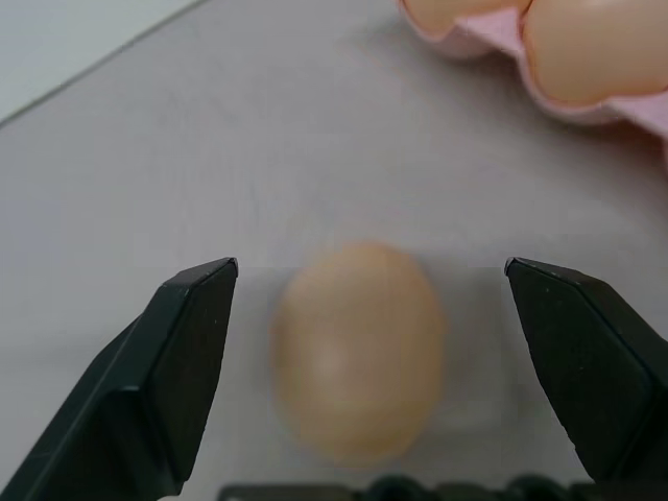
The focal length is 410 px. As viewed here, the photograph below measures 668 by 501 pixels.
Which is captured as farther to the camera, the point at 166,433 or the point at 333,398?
the point at 333,398

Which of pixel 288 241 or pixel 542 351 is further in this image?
pixel 288 241

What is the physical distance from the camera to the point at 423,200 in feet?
0.420

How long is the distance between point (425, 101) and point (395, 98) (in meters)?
0.011

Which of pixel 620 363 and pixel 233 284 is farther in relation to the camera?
pixel 233 284

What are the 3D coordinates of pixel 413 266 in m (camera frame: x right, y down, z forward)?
(0.020, 0.004, 0.101)

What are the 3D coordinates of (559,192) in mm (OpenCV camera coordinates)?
(68, -18, 122)

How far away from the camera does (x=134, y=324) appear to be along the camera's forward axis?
0.068 m

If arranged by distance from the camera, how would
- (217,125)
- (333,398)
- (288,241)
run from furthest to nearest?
(217,125)
(288,241)
(333,398)

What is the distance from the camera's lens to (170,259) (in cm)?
13.3

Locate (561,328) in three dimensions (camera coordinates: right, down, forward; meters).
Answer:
(0.044, 0.015, 0.079)

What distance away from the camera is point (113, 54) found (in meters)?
0.179

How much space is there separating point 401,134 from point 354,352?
0.083 m

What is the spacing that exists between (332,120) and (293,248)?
5.1cm

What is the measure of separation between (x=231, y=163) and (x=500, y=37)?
0.093 metres

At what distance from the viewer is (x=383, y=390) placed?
0.276ft

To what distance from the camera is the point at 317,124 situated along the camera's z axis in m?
0.147

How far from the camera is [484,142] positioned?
0.436 feet

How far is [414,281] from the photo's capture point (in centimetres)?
9.6

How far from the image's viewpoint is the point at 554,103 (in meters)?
0.106

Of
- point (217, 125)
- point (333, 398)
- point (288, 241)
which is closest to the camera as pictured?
point (333, 398)
